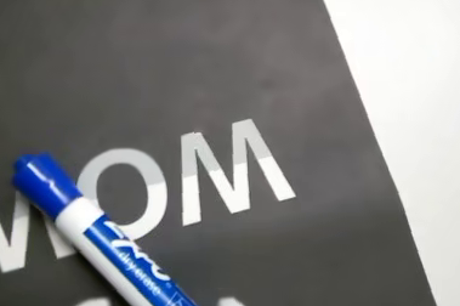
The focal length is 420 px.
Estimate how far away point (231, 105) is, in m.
0.187
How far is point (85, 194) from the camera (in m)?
0.175
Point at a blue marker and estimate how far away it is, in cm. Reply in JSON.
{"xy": [123, 261], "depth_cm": 15.4}
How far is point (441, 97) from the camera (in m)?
0.196
